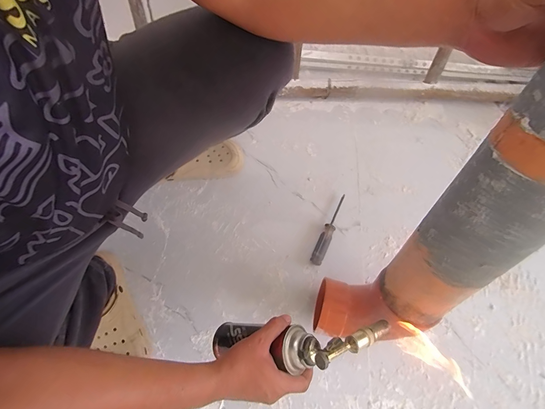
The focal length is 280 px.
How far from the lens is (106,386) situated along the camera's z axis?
0.287 m

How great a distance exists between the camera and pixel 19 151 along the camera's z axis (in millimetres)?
200

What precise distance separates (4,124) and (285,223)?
1.874ft

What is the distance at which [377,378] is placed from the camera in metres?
0.611

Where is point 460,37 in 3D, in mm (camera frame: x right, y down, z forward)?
(191, -169, 282)

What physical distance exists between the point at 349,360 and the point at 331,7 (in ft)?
2.156

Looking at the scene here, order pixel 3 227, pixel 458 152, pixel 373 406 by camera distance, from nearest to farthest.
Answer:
pixel 3 227 < pixel 373 406 < pixel 458 152

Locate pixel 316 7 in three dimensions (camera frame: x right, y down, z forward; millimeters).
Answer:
(46, -206, 290)

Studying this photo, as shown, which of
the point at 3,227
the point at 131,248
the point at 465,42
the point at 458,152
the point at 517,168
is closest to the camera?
the point at 3,227

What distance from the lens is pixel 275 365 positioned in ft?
1.269

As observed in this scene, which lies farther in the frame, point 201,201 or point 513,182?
point 201,201

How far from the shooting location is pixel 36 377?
0.259 meters

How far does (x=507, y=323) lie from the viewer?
2.115 feet

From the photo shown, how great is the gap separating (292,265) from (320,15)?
517 millimetres

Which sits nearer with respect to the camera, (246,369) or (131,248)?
(246,369)

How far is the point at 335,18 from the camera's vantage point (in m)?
0.290

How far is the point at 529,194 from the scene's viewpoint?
0.829ft

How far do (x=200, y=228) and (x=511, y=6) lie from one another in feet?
2.117

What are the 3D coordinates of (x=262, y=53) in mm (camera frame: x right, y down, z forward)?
(-13, -202, 372)

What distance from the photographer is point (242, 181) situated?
2.432ft

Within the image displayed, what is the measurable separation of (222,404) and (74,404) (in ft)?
1.358

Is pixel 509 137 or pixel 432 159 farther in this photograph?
pixel 432 159

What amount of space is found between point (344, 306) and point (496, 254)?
310 millimetres
